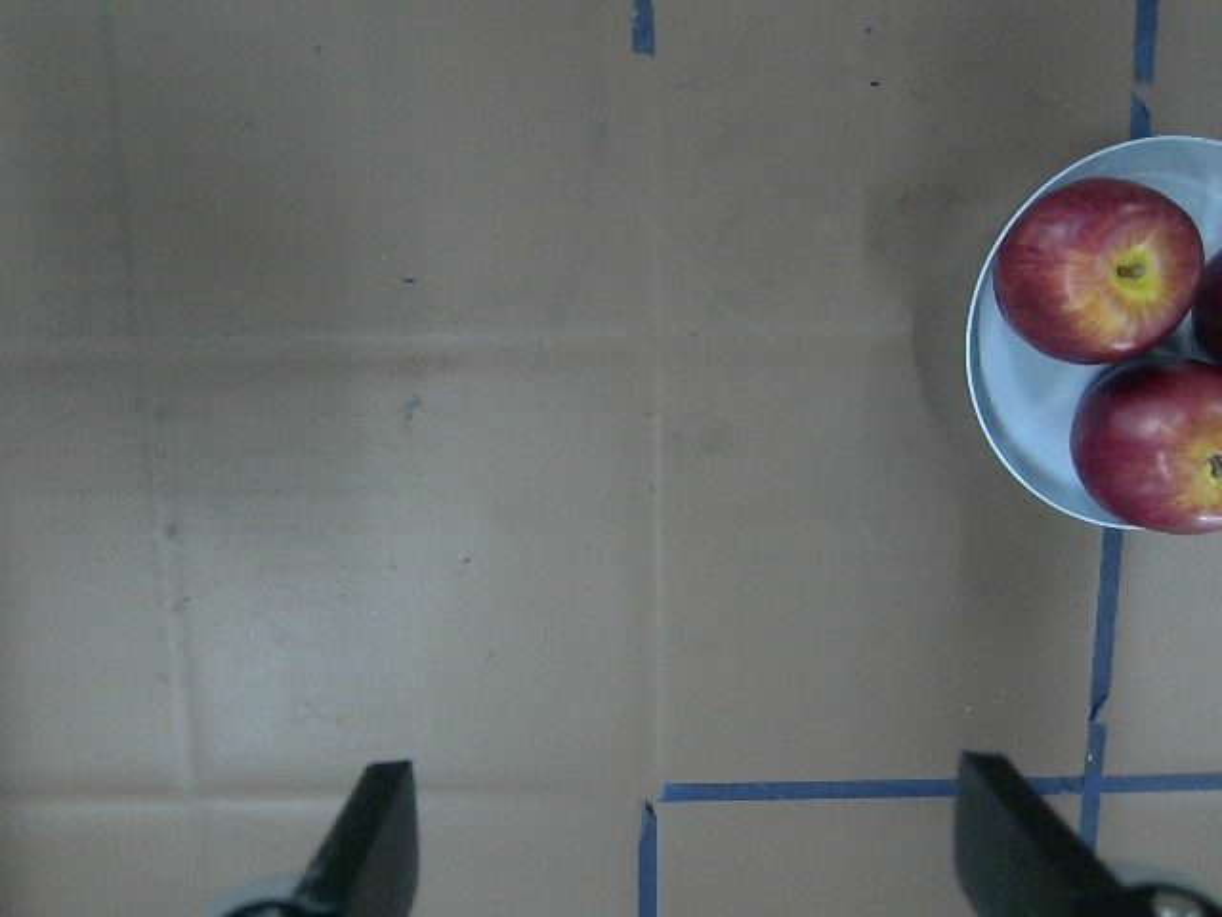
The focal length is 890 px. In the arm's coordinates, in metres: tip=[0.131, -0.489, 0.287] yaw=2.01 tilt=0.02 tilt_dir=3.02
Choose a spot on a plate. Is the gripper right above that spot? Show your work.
Plate: at (1012, 421)
Where the gripper would land: (638, 525)
Gap right in the image: about 0.185 m
Gap up in the image: about 0.048 m
Image right, in the arm's axes = (cos(yaw), sin(yaw)) = (cos(2.01), sin(2.01)) = (-0.425, 0.905)
Image up, in the arm's axes = (-sin(yaw), cos(yaw)) = (-0.905, -0.425)
Move = gap right * image right + gap up * image up = 0.185 * (-0.425, 0.905) + 0.048 * (-0.905, -0.425) = (-0.122, 0.147) m
Target = tip + move = (0.131, -0.489) + (-0.122, 0.147) = (0.009, -0.342) m
Distance to move = sqrt((-0.122)^2 + 0.147^2) = 0.191 m
Lined up (within 0.02 m)? 0.191 >= 0.02, so no
